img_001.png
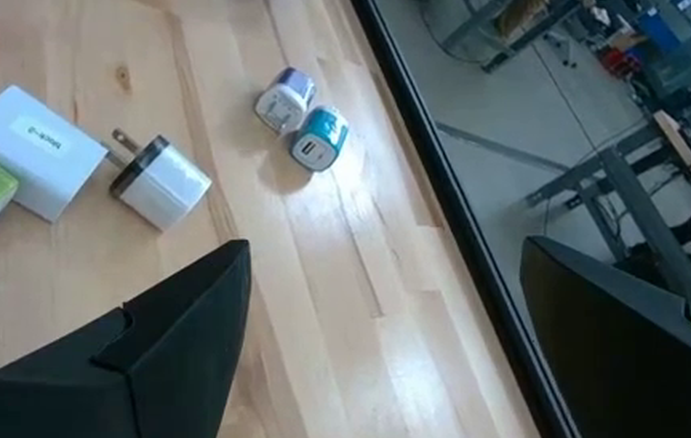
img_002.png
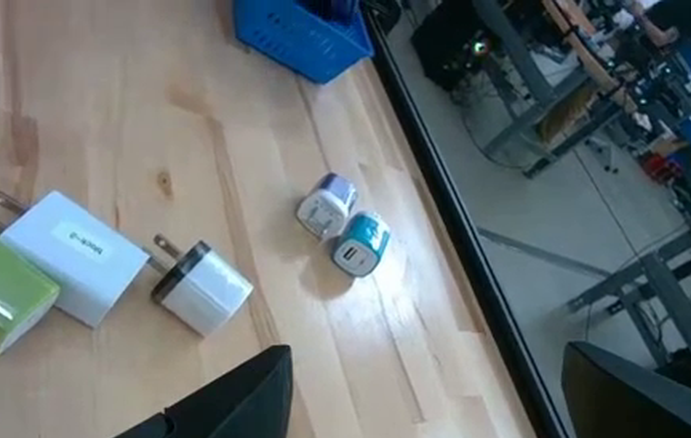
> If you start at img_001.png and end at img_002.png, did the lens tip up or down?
Up
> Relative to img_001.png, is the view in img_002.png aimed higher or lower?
Higher
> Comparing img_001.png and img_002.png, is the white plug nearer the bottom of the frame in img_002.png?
Yes
